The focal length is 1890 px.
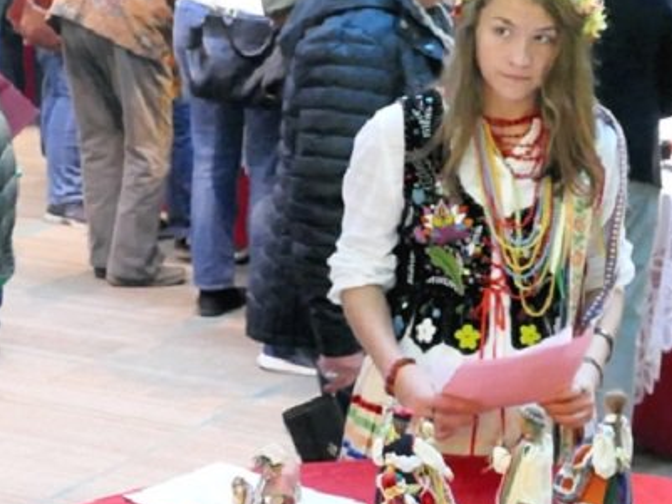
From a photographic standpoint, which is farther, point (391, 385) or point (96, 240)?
point (96, 240)

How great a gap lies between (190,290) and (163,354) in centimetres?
77

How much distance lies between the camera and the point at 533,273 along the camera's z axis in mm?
3024

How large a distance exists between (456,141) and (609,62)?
127 cm

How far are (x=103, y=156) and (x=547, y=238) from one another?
4012mm

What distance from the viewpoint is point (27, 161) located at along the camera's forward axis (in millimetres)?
9287

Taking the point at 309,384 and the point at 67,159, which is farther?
the point at 67,159

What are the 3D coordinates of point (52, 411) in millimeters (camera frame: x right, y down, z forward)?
(-827, 466, 5574)

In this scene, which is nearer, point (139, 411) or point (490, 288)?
point (490, 288)

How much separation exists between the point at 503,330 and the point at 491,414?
0.14 meters

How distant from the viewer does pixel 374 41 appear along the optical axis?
3.66 meters

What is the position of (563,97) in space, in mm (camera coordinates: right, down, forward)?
(367, -248, 3037)

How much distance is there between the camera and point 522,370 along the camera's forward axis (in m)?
2.75

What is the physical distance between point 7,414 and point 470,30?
290cm

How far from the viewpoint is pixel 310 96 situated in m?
3.73

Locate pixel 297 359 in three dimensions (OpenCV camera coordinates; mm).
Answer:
(-121, 337, 5956)

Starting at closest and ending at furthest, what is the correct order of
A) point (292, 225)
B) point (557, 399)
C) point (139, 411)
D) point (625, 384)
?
1. point (557, 399)
2. point (292, 225)
3. point (625, 384)
4. point (139, 411)

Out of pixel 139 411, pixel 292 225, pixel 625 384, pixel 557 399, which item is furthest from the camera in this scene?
pixel 139 411

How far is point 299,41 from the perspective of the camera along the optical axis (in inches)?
151

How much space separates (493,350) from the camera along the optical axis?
3.03 m

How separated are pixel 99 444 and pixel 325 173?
1824mm

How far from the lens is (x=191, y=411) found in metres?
5.56

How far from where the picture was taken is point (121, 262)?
271 inches
